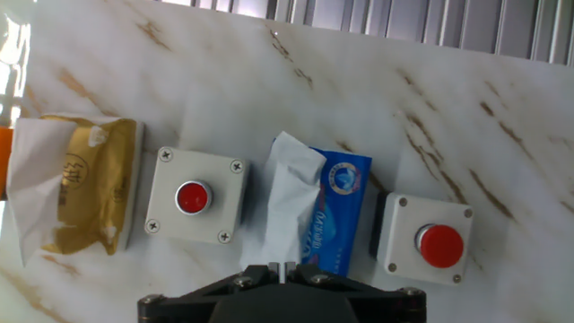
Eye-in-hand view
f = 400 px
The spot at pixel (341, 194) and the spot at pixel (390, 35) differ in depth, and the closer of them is the spot at pixel (341, 194).
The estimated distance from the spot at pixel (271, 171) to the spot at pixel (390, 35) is 20cm.
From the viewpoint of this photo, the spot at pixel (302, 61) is 43cm away.
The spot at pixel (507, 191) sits 43cm from the camera.
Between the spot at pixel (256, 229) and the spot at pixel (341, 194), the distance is 9cm.
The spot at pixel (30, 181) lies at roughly 34cm from the camera.
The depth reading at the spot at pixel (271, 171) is 38cm.
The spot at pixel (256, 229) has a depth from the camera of 38cm.
